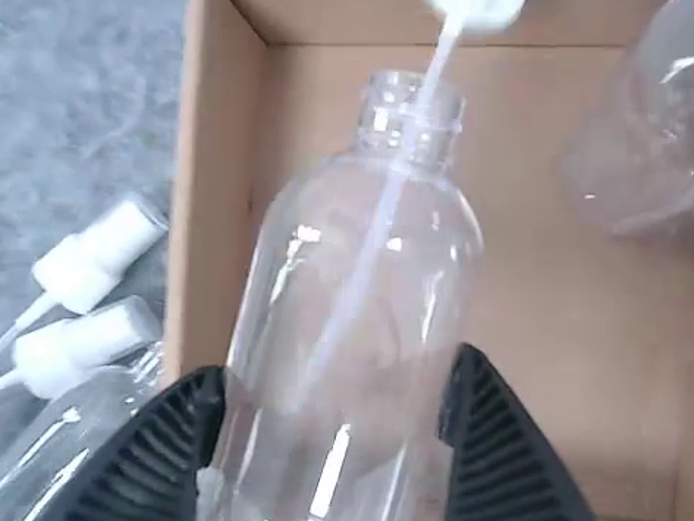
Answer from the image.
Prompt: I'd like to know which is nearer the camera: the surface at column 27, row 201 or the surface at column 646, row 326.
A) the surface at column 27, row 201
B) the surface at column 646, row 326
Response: B

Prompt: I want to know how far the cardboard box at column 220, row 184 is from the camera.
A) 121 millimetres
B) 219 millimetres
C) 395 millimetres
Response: B

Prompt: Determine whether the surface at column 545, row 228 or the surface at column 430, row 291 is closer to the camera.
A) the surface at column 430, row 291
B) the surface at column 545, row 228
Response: A

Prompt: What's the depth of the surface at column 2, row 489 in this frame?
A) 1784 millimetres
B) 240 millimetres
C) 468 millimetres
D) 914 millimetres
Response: B

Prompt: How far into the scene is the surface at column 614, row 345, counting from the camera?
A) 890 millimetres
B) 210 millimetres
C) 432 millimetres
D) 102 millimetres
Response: B

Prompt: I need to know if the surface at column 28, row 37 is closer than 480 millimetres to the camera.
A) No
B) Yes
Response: B

